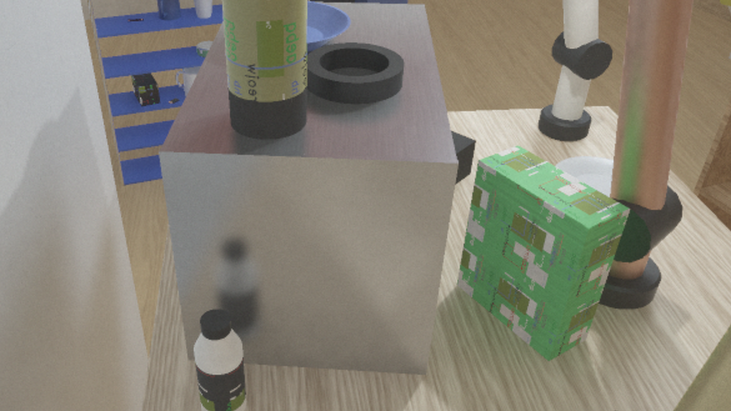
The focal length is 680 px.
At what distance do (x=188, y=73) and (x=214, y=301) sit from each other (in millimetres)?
1956

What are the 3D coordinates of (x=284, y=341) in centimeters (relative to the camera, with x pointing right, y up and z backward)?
(-9.1, -15.2, -75.4)

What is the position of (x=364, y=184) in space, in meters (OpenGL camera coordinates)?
(-0.002, 0.020, -0.632)

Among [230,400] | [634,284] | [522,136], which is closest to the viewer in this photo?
[230,400]

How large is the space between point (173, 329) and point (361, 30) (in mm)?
448

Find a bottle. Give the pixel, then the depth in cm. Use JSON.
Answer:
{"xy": [220, 367], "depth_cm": 65.9}

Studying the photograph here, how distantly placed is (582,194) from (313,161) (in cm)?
30.9

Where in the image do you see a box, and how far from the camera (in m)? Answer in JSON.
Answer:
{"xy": [539, 249], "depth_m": 0.765}

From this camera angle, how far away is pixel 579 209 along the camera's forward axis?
727mm

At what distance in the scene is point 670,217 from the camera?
846mm

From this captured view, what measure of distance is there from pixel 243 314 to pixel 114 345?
2.068ft

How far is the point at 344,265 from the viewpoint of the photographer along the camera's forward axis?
689 mm

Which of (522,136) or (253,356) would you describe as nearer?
(253,356)

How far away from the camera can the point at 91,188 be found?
1118mm

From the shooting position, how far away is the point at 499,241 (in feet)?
2.672

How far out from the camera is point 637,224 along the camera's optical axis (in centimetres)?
82.1

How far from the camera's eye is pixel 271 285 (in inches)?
27.78

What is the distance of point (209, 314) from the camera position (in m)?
0.660

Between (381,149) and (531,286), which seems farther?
(531,286)
